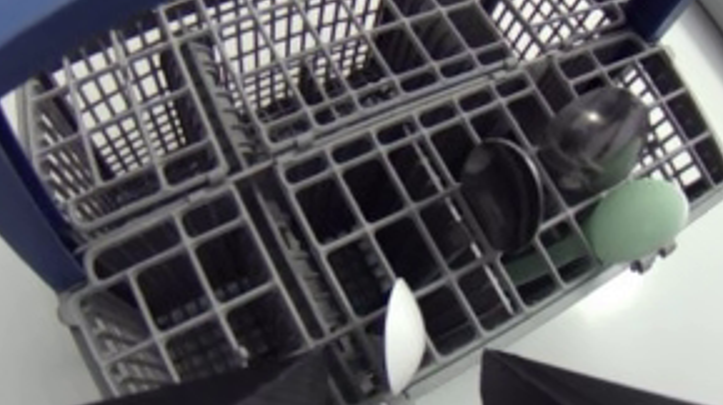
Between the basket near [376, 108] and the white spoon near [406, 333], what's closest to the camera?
the white spoon
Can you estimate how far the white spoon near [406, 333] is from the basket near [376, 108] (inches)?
2.7 in
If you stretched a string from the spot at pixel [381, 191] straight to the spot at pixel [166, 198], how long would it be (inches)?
2.5 in
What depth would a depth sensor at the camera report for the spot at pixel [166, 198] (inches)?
5.8 in
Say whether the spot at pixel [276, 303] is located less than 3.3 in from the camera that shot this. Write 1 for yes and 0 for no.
0
